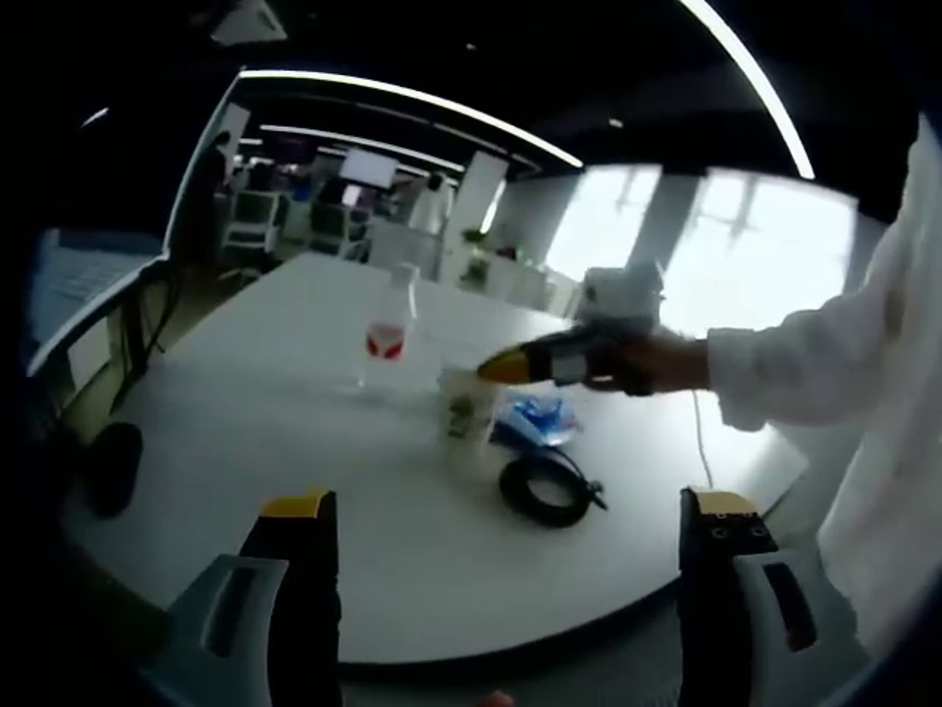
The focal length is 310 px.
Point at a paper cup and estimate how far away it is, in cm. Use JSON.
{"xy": [468, 398], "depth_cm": 30.2}
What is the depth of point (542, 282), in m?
1.966
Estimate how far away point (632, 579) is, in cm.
24.7
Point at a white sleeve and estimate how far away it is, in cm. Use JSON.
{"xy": [754, 376], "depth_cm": 24.2}
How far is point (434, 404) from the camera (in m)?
0.432
